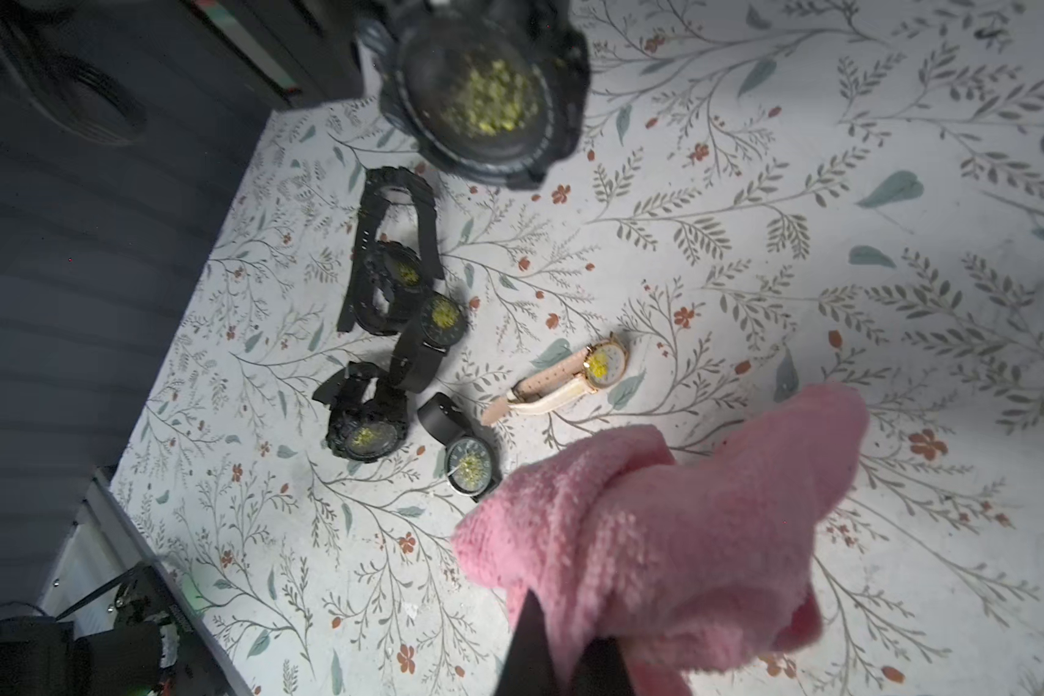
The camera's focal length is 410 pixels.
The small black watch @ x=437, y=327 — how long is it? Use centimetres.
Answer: 7.7 cm
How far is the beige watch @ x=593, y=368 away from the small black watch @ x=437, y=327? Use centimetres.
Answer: 13.4 cm
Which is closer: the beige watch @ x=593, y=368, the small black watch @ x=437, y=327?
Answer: the beige watch
